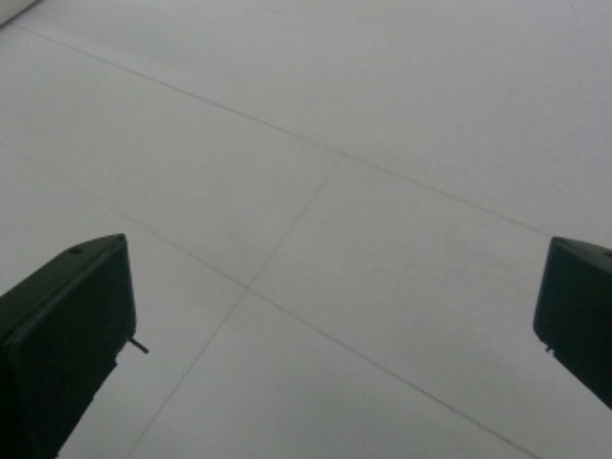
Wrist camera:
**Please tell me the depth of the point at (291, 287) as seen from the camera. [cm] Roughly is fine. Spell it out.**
Twenty centimetres.

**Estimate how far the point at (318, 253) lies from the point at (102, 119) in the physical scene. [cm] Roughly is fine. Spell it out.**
Eighteen centimetres.

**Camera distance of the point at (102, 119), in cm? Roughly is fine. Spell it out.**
Twenty-seven centimetres.

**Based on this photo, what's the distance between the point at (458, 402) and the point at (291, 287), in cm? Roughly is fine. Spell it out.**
Eight centimetres.

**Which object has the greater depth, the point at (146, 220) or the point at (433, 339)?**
The point at (146, 220).

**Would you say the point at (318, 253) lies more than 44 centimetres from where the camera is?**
No.

